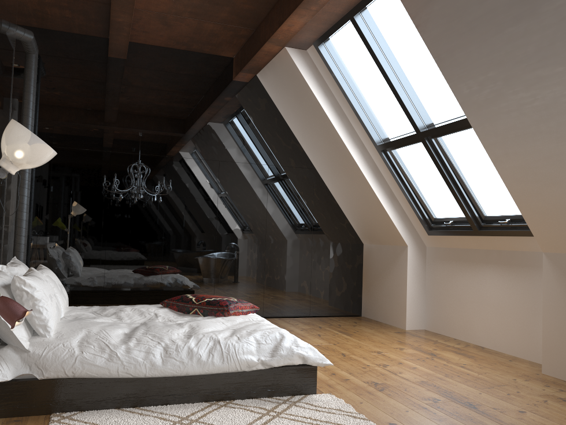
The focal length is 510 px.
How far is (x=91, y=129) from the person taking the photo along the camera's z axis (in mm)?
6042

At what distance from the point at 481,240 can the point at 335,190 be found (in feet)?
7.13

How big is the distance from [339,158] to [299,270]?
1625 millimetres

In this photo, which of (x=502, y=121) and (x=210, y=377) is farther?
(x=502, y=121)

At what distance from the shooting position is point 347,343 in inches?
205

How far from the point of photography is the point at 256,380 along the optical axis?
3.30 m

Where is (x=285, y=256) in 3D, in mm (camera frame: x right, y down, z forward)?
(31, 580, 6811)

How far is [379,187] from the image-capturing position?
20.0ft

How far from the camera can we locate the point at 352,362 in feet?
14.4

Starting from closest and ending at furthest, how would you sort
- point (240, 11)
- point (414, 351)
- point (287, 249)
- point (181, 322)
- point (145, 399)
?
point (145, 399) < point (181, 322) < point (414, 351) < point (240, 11) < point (287, 249)

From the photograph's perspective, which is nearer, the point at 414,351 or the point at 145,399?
the point at 145,399

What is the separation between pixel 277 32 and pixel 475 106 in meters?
2.12

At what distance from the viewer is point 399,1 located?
4.32 meters

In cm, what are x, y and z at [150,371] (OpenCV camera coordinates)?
(-79, 95, 306)

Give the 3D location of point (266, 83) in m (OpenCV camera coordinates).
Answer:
(-0.22, -1.68, 6.68)

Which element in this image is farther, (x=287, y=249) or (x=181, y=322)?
(x=287, y=249)

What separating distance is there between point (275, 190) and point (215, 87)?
1536 mm

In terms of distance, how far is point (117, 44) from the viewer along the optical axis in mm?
5724

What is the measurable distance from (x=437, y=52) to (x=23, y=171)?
4390 mm

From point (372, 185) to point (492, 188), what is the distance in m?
1.54

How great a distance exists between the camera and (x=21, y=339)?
2.88 m

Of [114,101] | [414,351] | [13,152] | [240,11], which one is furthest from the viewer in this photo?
[114,101]

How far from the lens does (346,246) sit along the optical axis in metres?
7.12
